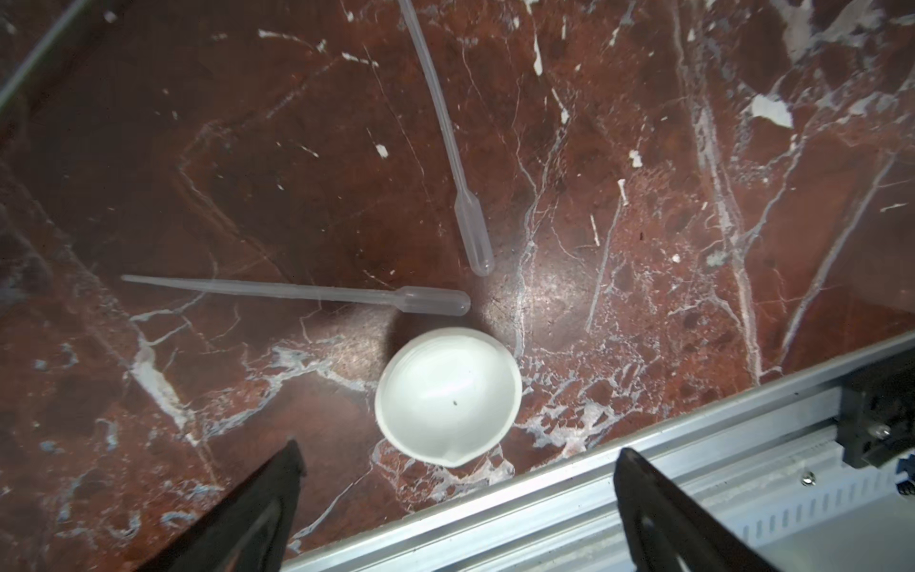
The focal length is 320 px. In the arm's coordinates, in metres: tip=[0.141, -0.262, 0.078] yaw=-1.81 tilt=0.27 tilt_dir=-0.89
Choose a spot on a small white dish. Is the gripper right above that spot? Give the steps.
Small white dish: at (448, 395)
Where the gripper would land: (431, 369)
Gap right in the picture ≈ 0.009 m
Gap up in the picture ≈ -0.018 m
Picture right, in the arm's axes = (cos(yaw), sin(yaw)) = (cos(-1.81), sin(-1.81)) = (-0.237, -0.972)
Picture up, in the arm's axes = (-sin(yaw), cos(yaw)) = (0.972, -0.237)
Move = gap right × picture right + gap up × picture up = 0.009 × (-0.237, -0.972) + (-0.018) × (0.972, -0.237) = (-0.020, -0.004) m
New position = tip + move = (0.141, -0.262) + (-0.020, -0.004) = (0.121, -0.266) m
Length of the move = √((-0.020)² + (-0.004)²) = 0.02040 m
Lined up (within 0.02 m)? 0.02040 ≥ 0.02, so no
